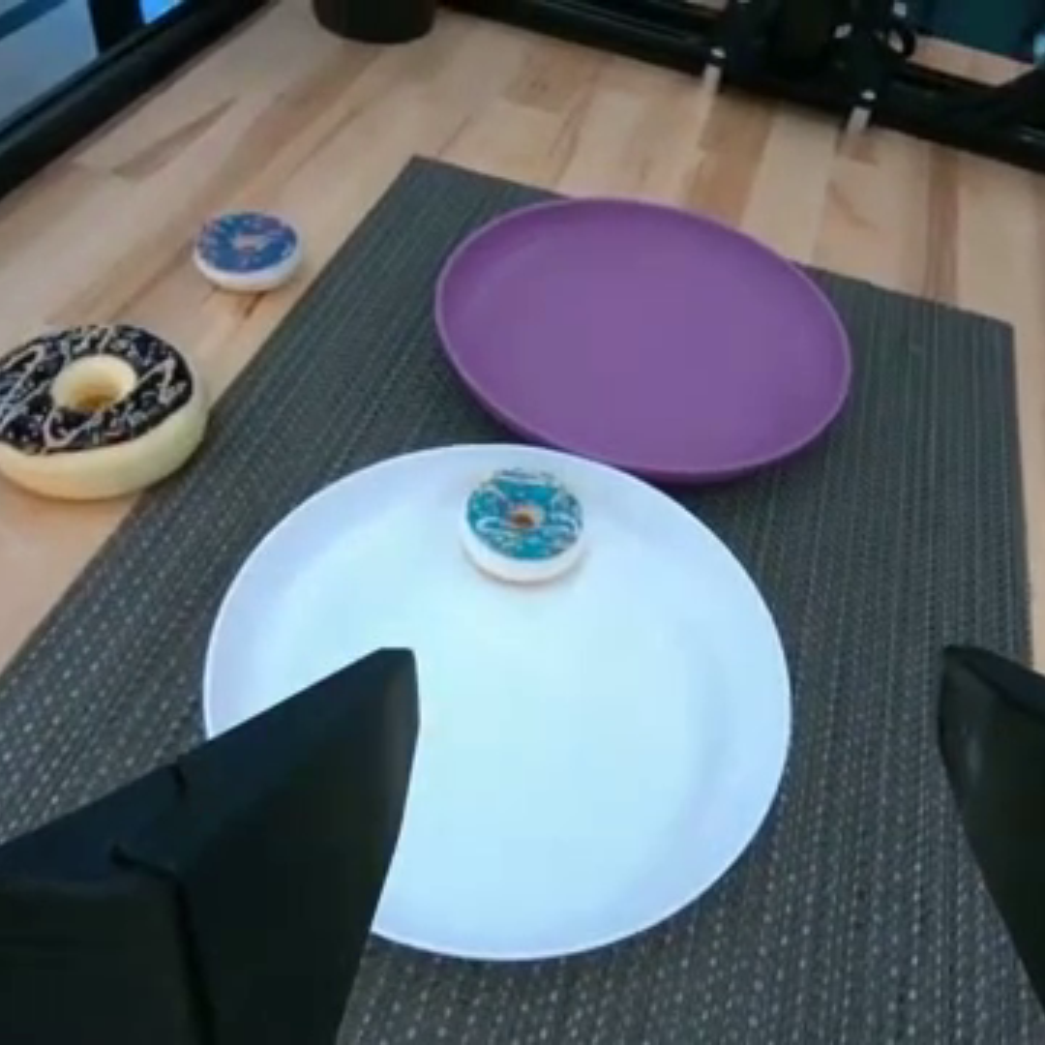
(1) Estimate the true distance between the small teal-iced donut at <523, 518> and the white plate at <602, 677>. Answer in millimeters. Answer in JSON.
Solution: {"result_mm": 69}
(2) Do you know how wide the small teal-iced donut at <523, 518> is, in millimeters? Answer in JSON.
Solution: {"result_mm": 46}
